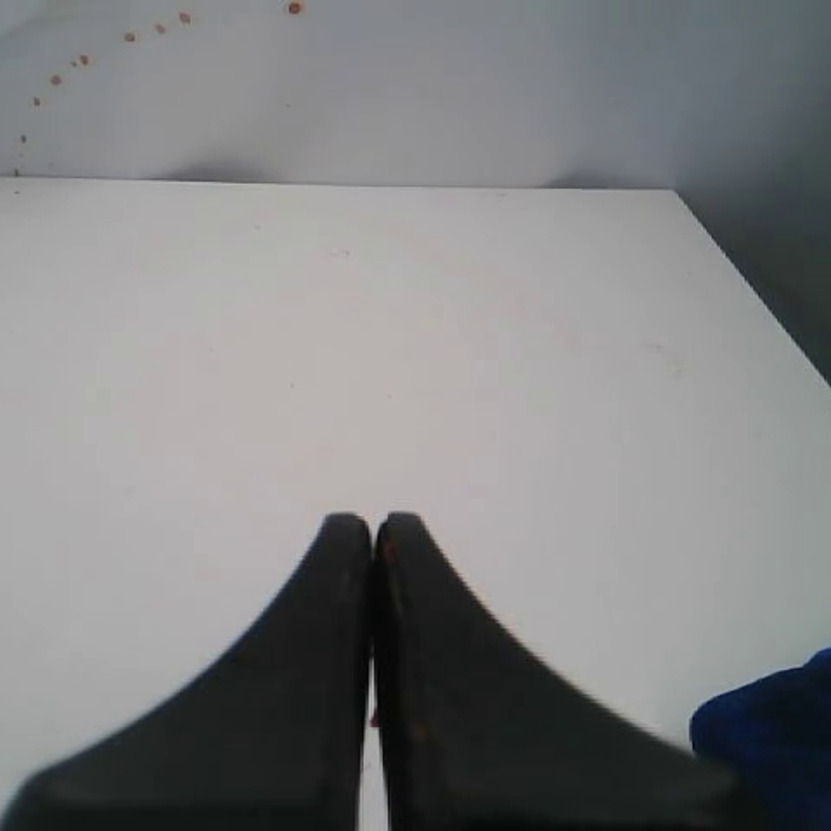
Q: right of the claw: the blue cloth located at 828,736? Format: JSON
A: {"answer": true}
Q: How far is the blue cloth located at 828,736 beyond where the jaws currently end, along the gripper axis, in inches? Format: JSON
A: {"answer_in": 5.0}
